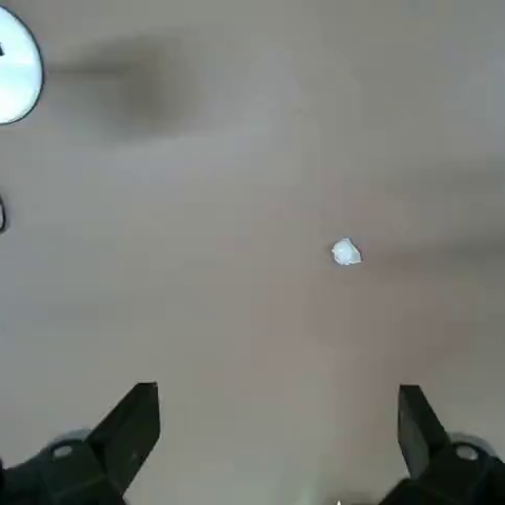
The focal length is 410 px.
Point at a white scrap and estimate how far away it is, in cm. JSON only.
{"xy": [347, 254], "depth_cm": 52.0}
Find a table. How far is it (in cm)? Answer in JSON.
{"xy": [468, 158], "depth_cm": 48.1}
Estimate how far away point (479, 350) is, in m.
0.545
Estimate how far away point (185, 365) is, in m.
0.593
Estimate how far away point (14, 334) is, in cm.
60.6
